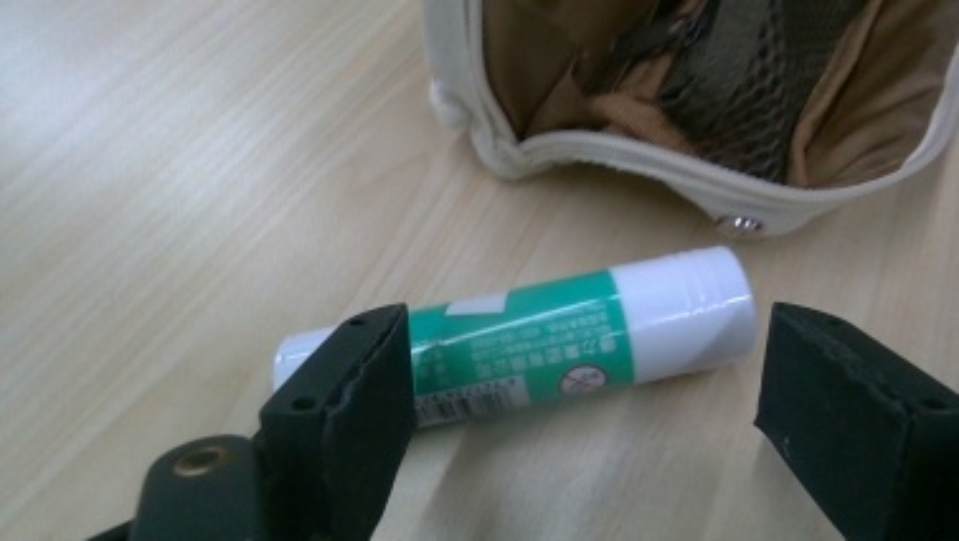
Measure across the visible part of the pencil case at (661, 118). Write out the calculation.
Actual size: about 13.2 cm
Endpoints: (440, 118), (957, 118)
Apparent size = 957 - 440 = 517 px
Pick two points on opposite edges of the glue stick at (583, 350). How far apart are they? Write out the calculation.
Actual size: about 2.5 cm
Endpoints: (568, 278), (592, 390)
Apparent size = sqrt((592 - 568)^2 + (390 - 278)^2) = 115 px
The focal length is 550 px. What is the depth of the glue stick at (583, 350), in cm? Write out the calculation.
Depth = focal length * actual size / apparent size = 550 * 2.5 / 115 = 12.0 cm
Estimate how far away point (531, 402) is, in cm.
12.3
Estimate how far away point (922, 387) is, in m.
0.068
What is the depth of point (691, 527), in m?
0.115
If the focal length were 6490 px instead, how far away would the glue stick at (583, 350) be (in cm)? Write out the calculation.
Depth = focal length * actual size / apparent size = 6490 * 2.5 / 115 = 141.1 cm
